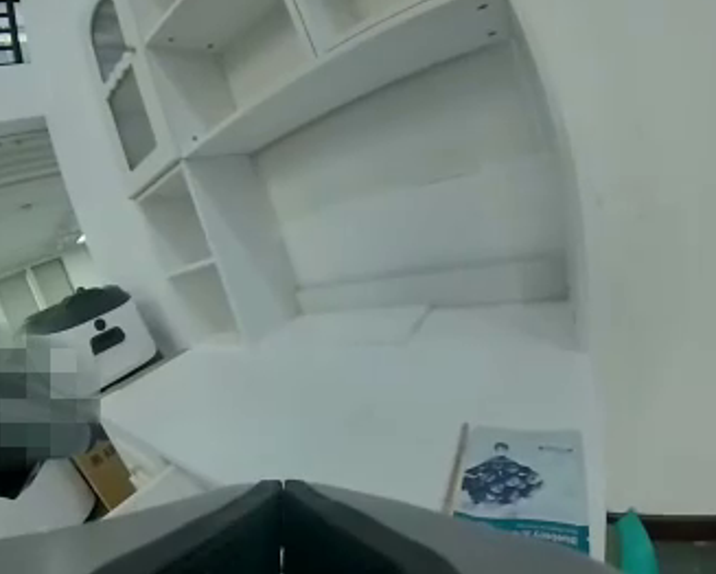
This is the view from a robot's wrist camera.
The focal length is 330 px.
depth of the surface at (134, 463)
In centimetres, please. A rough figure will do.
The surface at (134, 463) sits about 60cm away.
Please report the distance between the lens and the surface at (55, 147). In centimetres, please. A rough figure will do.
151cm, roughly.
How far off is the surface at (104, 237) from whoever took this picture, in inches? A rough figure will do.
Close to 59in.
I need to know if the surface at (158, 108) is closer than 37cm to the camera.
Nope
